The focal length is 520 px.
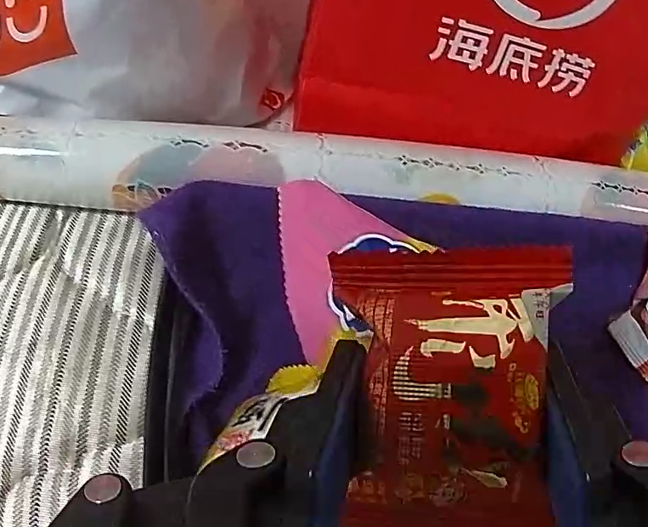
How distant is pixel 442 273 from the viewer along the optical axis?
111mm

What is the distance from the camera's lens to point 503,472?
9.2 cm

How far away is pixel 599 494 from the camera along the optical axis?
65mm

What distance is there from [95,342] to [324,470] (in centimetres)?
16.5

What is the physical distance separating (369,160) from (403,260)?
14.1 centimetres

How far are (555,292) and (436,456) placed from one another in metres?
0.04

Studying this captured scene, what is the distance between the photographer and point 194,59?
0.25 metres

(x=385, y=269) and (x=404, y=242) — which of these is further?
(x=404, y=242)

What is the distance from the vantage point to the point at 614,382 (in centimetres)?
22.6

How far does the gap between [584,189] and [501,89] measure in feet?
0.25

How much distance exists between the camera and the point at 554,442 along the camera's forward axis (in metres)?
0.09

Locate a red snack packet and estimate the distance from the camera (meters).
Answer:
[456,398], 0.095 meters

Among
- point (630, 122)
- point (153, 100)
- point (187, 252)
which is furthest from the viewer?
point (630, 122)

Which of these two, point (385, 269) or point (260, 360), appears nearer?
point (385, 269)

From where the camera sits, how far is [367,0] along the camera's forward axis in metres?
0.24

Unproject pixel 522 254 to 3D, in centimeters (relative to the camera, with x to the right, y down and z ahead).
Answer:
(4.4, -0.2, 10.9)

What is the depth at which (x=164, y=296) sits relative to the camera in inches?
7.48

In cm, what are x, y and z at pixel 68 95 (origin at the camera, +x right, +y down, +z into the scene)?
(-13.1, -7.8, 22.8)
